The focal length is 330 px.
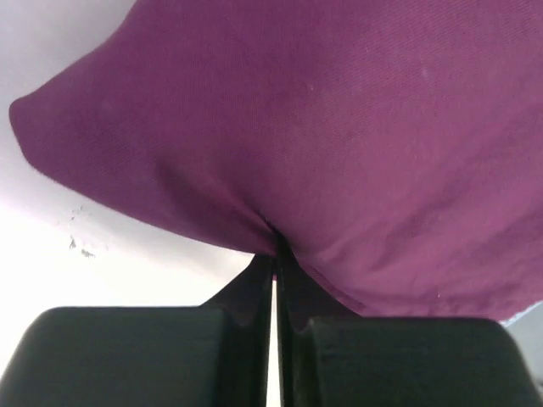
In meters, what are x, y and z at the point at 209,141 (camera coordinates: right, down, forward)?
(-0.021, -0.020, 0.103)

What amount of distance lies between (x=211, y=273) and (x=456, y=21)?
15.1 centimetres

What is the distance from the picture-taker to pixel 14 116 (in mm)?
89

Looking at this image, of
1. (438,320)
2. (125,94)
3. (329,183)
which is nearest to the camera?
(438,320)

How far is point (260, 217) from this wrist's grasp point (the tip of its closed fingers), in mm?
28

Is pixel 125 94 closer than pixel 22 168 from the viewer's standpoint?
Yes

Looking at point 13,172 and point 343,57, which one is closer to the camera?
point 343,57

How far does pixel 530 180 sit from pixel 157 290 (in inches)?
7.08

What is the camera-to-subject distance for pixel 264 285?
0.097 metres

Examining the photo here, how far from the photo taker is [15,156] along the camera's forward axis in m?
0.119

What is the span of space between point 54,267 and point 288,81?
13.2 centimetres

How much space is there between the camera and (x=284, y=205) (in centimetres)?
12.1

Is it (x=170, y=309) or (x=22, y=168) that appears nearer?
(x=170, y=309)

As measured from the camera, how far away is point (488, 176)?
0.424 ft

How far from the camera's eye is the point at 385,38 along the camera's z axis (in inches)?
3.63

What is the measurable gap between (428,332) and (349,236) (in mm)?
102

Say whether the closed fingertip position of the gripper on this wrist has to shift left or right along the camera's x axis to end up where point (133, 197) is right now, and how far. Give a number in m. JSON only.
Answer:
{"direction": "left", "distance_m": 0.044}

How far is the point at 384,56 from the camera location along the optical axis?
0.095 metres

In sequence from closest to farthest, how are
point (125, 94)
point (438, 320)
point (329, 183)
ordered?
point (438, 320) → point (125, 94) → point (329, 183)

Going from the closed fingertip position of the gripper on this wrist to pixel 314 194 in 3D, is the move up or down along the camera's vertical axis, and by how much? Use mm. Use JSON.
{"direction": "up", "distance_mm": 25}

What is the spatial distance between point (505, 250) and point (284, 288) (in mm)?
115

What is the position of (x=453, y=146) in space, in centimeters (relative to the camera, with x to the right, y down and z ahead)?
(6.4, -2.2, 11.9)

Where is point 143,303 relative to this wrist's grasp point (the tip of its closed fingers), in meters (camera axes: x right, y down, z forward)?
(-0.070, 0.032, 0.027)

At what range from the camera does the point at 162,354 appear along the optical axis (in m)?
0.031

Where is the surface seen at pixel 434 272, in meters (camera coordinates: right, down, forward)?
(0.070, 0.030, 0.147)

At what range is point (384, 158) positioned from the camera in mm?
116

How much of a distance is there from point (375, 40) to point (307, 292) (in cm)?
7.3
